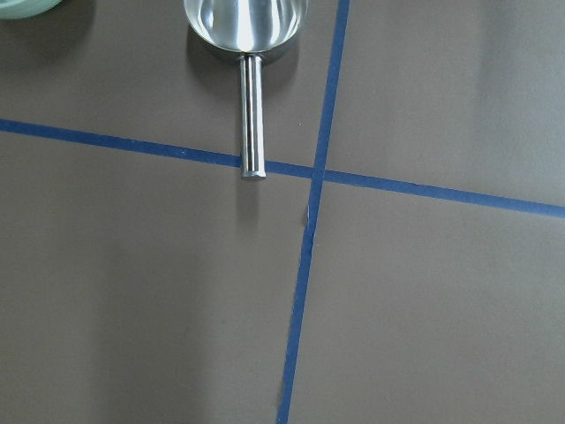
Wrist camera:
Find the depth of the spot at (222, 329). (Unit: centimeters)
35.4
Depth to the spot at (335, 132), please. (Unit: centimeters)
36.5
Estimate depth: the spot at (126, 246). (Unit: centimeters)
34.8
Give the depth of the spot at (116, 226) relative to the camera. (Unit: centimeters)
34.8
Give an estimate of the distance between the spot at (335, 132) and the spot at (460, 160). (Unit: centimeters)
11.8
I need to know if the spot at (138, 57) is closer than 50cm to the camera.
yes
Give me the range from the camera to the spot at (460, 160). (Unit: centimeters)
37.4
